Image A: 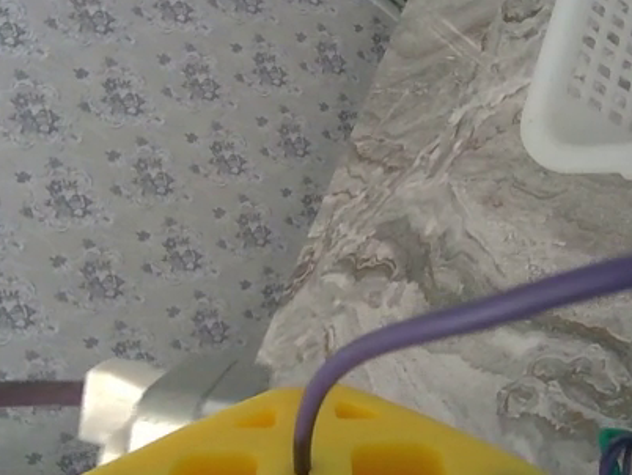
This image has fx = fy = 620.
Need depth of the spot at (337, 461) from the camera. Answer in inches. 2.8 inches
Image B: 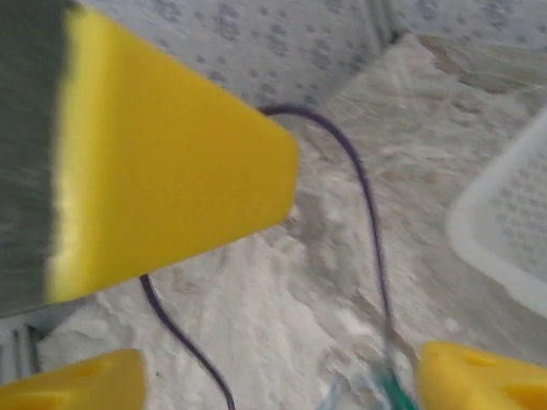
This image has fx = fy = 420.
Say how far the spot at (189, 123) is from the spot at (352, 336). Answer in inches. 13.3 inches
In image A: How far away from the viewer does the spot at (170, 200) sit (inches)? 25.3 inches
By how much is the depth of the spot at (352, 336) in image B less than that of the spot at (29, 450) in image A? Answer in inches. 8.9 inches
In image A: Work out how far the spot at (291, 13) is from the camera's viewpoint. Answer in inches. 27.7 inches
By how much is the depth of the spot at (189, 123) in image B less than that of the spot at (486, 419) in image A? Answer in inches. 13.0 inches
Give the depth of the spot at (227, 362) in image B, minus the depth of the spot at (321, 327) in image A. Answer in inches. -6.5 inches
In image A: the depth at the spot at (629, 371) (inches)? 12.9 inches
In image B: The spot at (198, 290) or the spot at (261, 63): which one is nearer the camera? The spot at (198, 290)
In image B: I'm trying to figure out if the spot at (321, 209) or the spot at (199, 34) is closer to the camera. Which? The spot at (321, 209)
